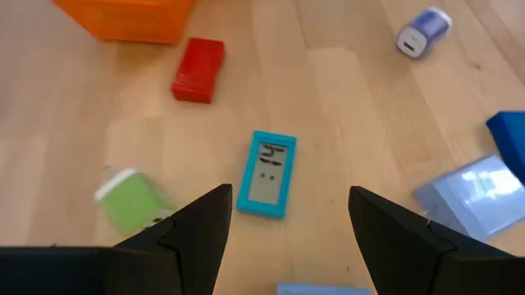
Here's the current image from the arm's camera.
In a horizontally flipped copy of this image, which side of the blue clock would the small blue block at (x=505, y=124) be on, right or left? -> Left
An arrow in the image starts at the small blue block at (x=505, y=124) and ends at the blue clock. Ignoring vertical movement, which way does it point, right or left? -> Left
